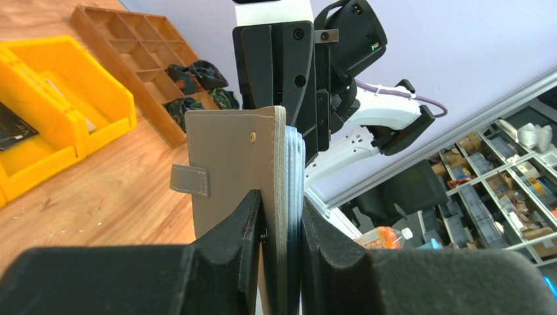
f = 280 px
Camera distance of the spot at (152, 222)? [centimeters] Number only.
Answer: 49.5
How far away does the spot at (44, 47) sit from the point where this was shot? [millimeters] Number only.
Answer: 445
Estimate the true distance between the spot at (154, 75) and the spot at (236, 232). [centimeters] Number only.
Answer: 67.2
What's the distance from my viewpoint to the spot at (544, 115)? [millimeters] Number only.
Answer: 4409
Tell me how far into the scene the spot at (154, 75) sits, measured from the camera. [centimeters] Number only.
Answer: 65.5
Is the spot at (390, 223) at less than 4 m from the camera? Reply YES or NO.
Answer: YES
